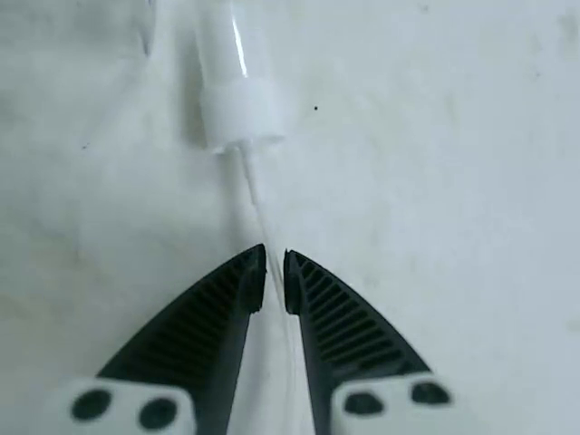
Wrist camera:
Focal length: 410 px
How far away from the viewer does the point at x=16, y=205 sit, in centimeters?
12.4 centimeters, roughly.
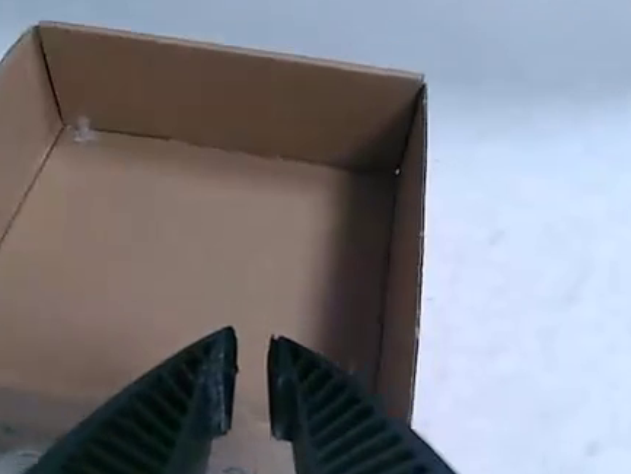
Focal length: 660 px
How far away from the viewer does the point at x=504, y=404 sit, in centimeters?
23.9 centimeters, roughly.
